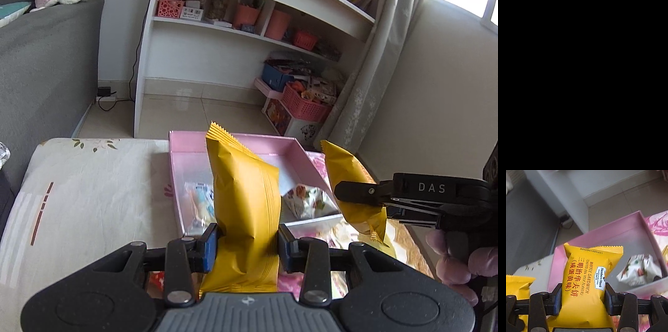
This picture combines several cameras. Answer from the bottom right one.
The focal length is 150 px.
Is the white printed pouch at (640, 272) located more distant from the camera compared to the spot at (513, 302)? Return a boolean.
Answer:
true
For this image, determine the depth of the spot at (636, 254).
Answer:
approximately 32.6cm
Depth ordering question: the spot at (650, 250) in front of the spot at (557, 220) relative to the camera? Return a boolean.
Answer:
true
